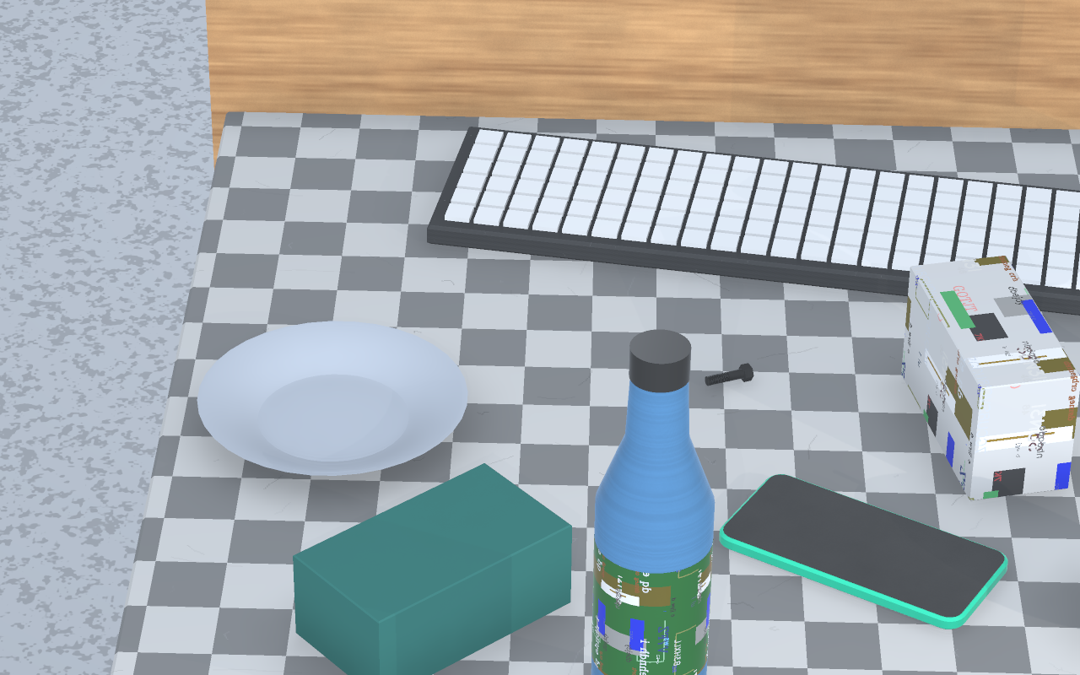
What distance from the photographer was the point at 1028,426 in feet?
6.212

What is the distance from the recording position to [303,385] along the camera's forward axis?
6.556ft

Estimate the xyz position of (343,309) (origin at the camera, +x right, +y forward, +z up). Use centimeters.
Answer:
(-12.1, 207.4, 1.7)

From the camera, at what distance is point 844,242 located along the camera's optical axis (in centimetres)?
211.2

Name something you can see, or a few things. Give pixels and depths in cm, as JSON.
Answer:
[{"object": "bolt", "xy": [731, 375], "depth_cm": 200.6}, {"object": "bottle", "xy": [654, 526], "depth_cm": 165.6}]

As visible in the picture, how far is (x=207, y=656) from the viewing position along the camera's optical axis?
70.63 inches

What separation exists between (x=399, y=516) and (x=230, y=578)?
0.359 ft

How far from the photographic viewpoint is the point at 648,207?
7.041 ft

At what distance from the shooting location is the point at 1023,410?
188.6 centimetres

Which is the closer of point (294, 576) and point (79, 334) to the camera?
point (294, 576)

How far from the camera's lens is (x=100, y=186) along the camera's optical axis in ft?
11.641

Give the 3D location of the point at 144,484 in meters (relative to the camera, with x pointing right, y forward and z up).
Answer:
(-0.366, 3.110, -0.136)

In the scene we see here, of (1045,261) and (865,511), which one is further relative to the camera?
(1045,261)

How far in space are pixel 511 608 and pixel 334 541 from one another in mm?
102

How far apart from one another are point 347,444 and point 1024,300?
40.2 centimetres

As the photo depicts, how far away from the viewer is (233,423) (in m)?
1.951

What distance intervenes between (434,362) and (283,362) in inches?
3.57

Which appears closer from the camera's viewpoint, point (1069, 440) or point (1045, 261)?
point (1069, 440)
